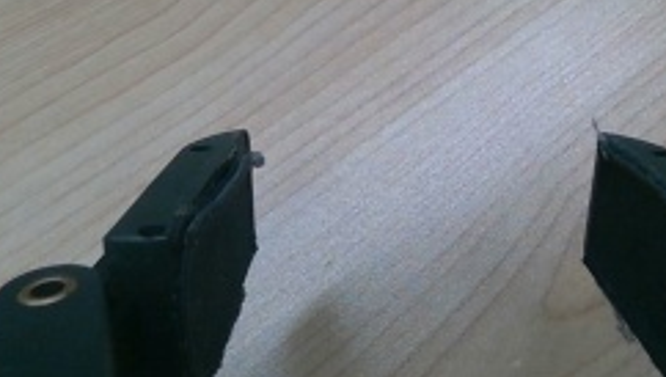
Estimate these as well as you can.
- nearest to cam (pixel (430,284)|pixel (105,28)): pixel (430,284)
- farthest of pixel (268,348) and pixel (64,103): pixel (64,103)
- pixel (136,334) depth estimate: 7.3 cm
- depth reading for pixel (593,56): 14.2 cm
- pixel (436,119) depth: 14.0 cm
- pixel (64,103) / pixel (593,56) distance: 13.6 cm
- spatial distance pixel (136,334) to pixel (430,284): 6.6 cm
